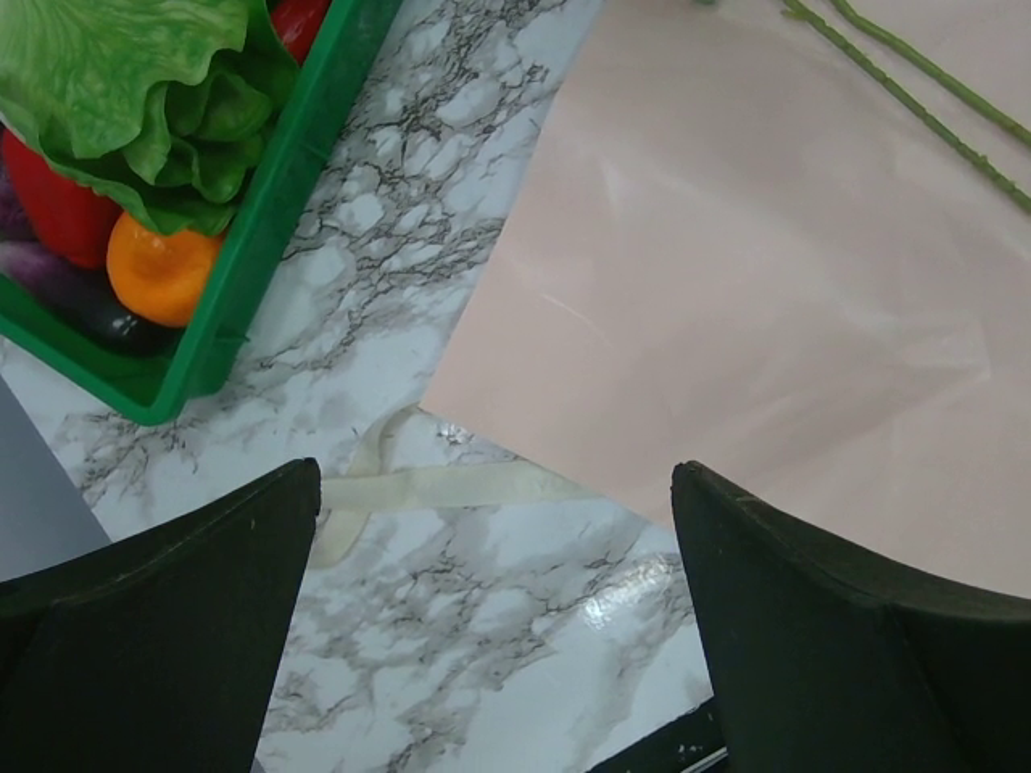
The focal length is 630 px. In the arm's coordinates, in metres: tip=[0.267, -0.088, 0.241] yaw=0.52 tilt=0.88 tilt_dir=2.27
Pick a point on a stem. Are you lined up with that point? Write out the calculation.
Stem: at (972, 160)
Spot straight below the gripper: (589, 419)
Offset right in the image ≈ 0.197 m
Offset up in the image ≈ 0.135 m
Image right, in the arm's axes = (cos(yaw), sin(yaw)) = (cos(0.52), sin(0.52)) = (0.868, 0.497)
Image up, in the arm's axes = (-sin(yaw), cos(yaw)) = (-0.497, 0.868)
Move = offset right × image right + offset up × image up = 0.197 × (0.868, 0.497) + 0.135 × (-0.497, 0.868) = (0.104, 0.215) m
Goal = tip + move = (0.267, -0.088) + (0.104, 0.215) = (0.371, 0.127) m
Distance to move = √(0.104² + 0.215²) = 0.239 m
Lined up (within 0.02 m)? 0.239 ≥ 0.02, so no
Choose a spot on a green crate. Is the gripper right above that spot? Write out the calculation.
Green crate: at (149, 390)
Spot straight below the gripper: (589, 419)
Offset right in the image ≈ -0.264 m
Offset up in the image ≈ 0.018 m
Image right, in the arm's axes = (cos(yaw), sin(yaw)) = (cos(0.52), sin(0.52)) = (0.868, 0.497)
Image up, in the arm's axes = (-sin(yaw), cos(yaw)) = (-0.497, 0.868)
Move = offset right × image right + offset up × image up = -0.264 × (0.868, 0.497) + 0.018 × (-0.497, 0.868) = (-0.238, -0.116) m
Goal = tip + move = (0.267, -0.088) + (-0.238, -0.116) = (0.029, -0.204) m
Distance to move = √((-0.238)² + (-0.116)²) = 0.265 m
Lined up (within 0.02 m)? 0.265 ≥ 0.02, so no
